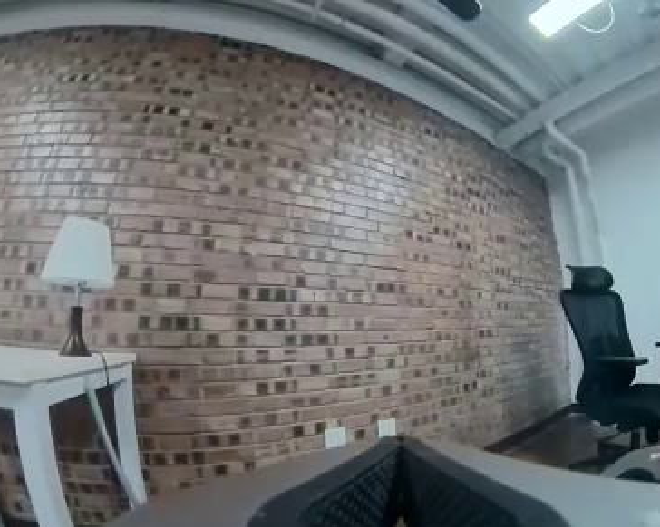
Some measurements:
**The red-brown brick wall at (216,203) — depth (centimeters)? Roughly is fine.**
The depth is 111cm.

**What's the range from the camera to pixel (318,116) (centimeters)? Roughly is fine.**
Estimated at 139cm.

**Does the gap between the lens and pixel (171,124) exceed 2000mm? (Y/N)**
N.

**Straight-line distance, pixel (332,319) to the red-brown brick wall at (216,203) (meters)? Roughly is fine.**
Best guess: 0.67m.

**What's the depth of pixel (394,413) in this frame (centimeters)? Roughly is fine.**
About 112cm.

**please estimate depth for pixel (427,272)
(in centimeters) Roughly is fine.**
Its depth is about 138cm.

